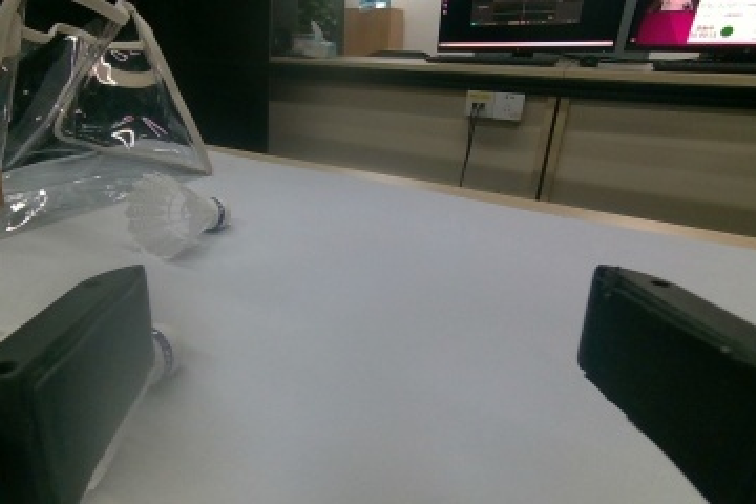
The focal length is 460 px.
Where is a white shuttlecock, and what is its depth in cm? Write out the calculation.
Location: (173, 215)
Opposite edges: (126, 199), (201, 233)
Size in pixels = √((201 − 126)² + (233 − 199)²) = 82 px
Physical size ≈ 6.1 cm
Depth = focal length × physical size / size in pixels = 460 × 6.1 / 82 = 34.2 cm
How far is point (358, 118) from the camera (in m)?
1.208
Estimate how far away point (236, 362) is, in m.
0.226
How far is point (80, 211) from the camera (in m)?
0.414
